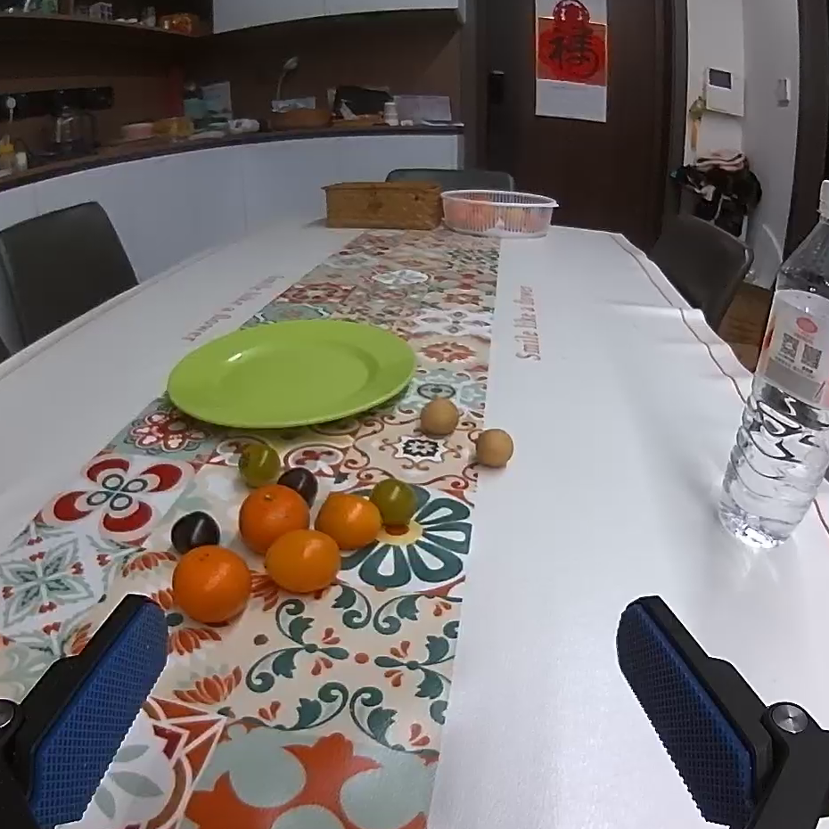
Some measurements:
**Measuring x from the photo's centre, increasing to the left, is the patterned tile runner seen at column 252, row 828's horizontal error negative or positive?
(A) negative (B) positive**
B

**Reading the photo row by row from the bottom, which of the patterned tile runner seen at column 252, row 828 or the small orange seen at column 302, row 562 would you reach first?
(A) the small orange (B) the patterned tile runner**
B

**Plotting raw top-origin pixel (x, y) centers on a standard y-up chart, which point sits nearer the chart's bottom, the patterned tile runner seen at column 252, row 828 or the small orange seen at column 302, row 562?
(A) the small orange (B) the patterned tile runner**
A

